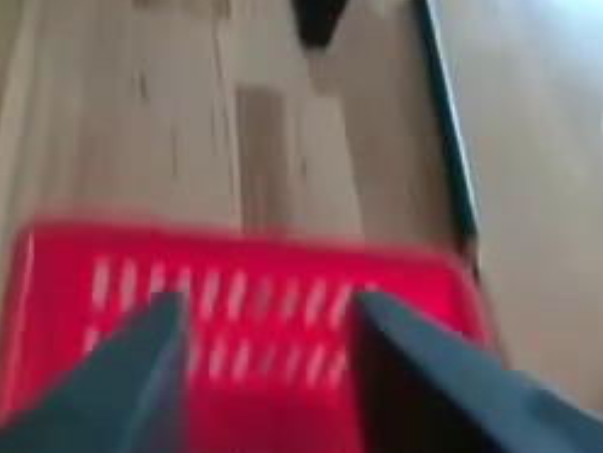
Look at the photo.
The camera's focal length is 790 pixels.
(1) the depth at the red bin near (239,295)? Tell me briefly.
Solution: Maybe 204 mm.
(2) What is the distance between the camera and the spot at pixel (562,327)? Tell me briefly.
Solution: Roughly 284 mm.
(3) Between the spot at pixel (154,3) and the spot at pixel (27,439), which is further from where the shot was taken? Tell me briefly.
Solution: That would be the spot at pixel (154,3).
(4) How far from the camera would you say the spot at pixel (285,154) is? Tell me briefly.
Solution: Maybe 297 mm.
(5) Is the spot at pixel (37,276) further away from the camera than the spot at pixel (212,15)?
Solution: nope
(6) Find the distance between the red bin near (239,295) and the spot at pixel (562,327). Tell me briefly.
Solution: Best guess: 133 mm.
